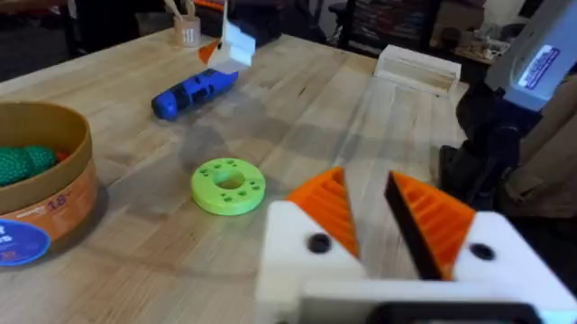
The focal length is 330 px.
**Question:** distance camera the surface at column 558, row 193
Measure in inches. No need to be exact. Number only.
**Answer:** 50

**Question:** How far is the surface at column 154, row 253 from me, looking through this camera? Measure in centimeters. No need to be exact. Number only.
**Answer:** 32

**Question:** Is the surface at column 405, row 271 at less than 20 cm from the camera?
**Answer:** No

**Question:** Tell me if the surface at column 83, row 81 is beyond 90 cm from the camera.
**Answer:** No

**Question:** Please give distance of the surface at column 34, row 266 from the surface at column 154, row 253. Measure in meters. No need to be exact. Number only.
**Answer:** 0.10

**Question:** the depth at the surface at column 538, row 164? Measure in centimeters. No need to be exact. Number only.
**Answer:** 124

